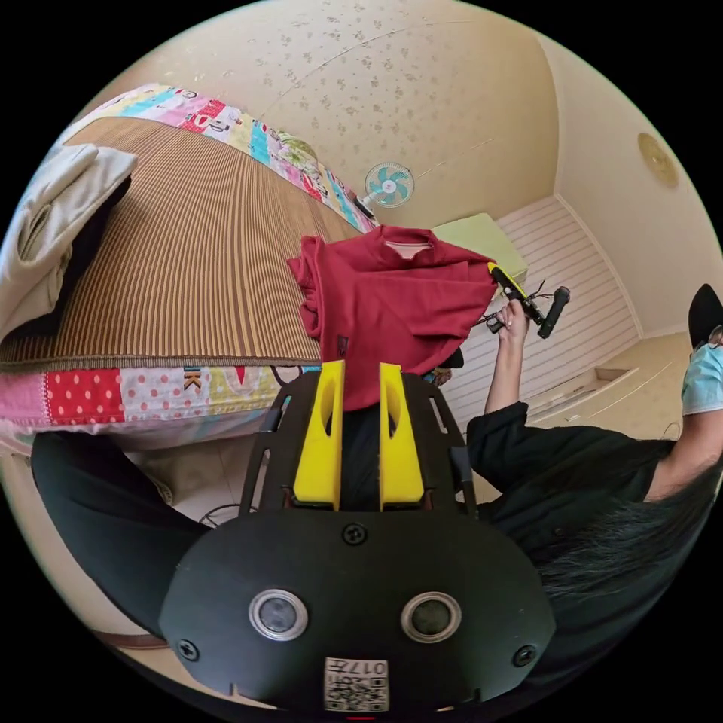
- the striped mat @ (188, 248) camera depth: 24 centimeters
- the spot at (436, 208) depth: 184 centimeters
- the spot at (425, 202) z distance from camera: 172 centimeters
